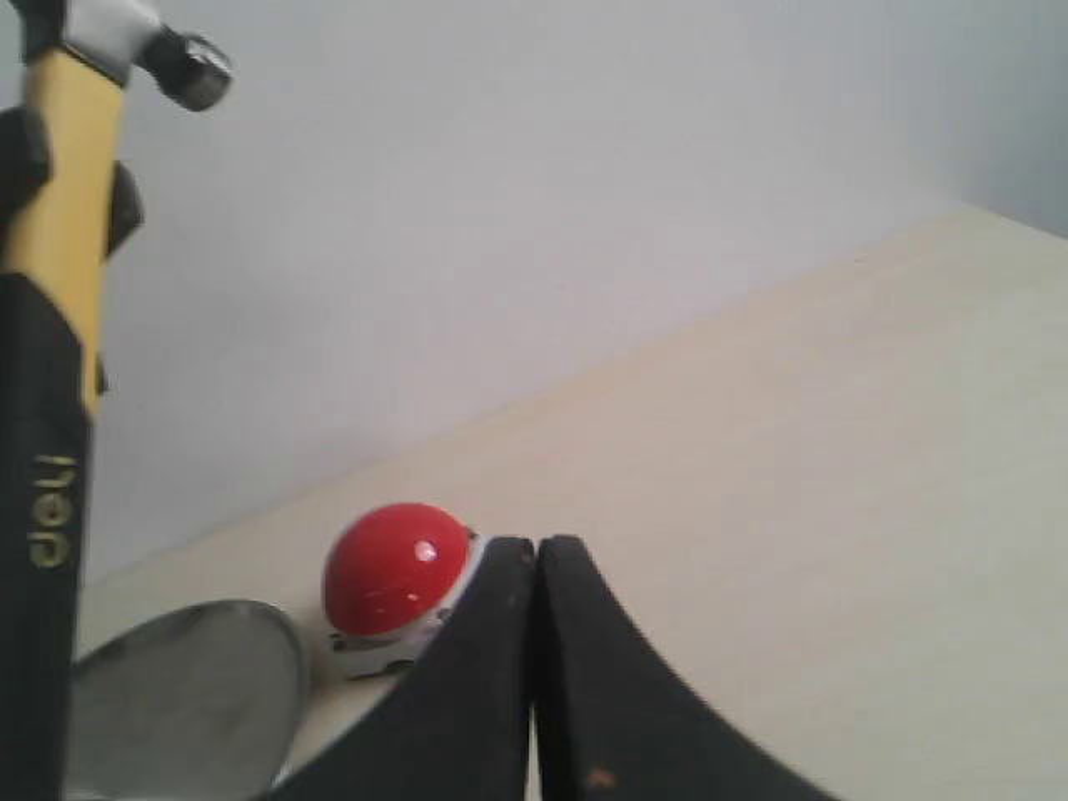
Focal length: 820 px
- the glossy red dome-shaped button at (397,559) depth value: 45.7 centimeters.
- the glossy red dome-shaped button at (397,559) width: 6.8 centimeters.
